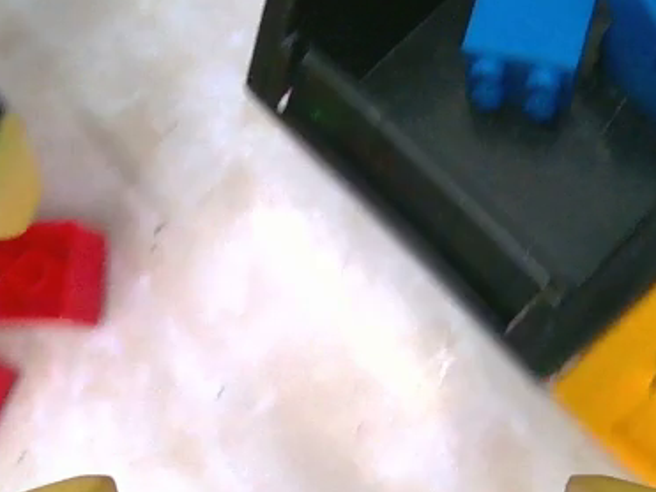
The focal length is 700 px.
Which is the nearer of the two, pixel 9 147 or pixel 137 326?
pixel 9 147

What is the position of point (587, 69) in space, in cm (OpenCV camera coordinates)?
(8.1, -5.5, 21.6)

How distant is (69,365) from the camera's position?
23.3cm

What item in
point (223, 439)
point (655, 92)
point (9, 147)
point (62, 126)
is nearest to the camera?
point (9, 147)

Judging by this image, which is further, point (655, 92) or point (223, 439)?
point (223, 439)

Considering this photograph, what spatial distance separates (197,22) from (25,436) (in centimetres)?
15.6

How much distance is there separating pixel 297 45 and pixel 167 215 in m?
0.078

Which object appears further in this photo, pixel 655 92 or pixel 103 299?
pixel 103 299

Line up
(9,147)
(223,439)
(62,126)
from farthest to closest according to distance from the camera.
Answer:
(62,126)
(223,439)
(9,147)

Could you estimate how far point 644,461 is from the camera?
0.161 m

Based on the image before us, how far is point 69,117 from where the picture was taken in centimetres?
25.6

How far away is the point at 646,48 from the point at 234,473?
169mm

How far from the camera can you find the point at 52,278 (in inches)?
8.55

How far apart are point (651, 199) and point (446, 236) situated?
0.221 feet

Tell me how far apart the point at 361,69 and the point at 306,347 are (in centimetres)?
9.2

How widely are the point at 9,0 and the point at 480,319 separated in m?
0.223

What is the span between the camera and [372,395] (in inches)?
8.24

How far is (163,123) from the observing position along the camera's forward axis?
9.74 inches

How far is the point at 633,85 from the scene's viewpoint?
204mm

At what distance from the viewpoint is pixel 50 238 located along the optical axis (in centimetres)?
22.0

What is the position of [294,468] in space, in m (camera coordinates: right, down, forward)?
(-0.010, 0.067, 0.209)

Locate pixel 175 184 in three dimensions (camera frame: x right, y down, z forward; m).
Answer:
(-0.052, -0.021, 0.240)

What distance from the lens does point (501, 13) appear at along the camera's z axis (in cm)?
19.2
